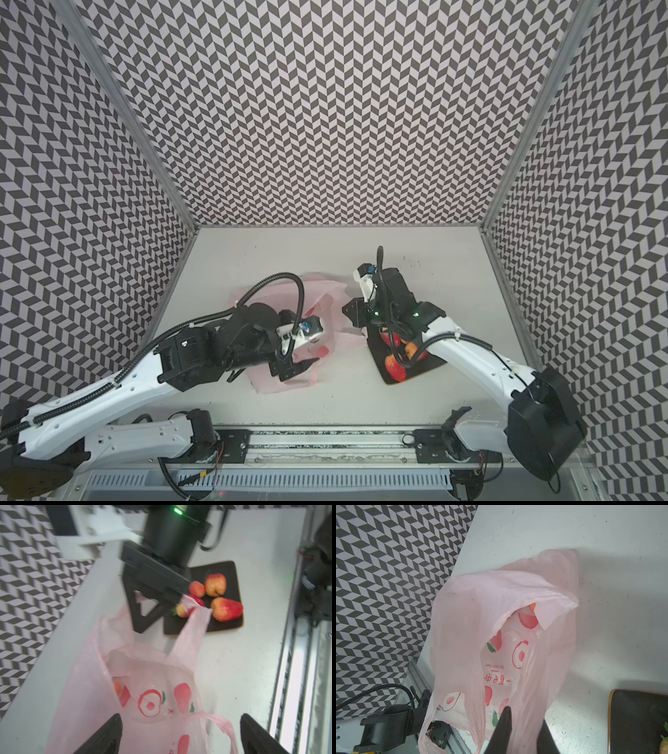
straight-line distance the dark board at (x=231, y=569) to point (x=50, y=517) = 0.385 m.
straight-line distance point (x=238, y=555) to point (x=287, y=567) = 0.129 m.
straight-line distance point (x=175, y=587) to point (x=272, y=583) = 0.346 m.
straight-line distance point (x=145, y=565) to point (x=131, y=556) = 0.014 m.
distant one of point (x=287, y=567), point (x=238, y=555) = Point (x=238, y=555).
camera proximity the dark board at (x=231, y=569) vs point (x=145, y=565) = Point (x=145, y=565).
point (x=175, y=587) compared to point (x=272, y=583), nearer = Point (x=175, y=587).
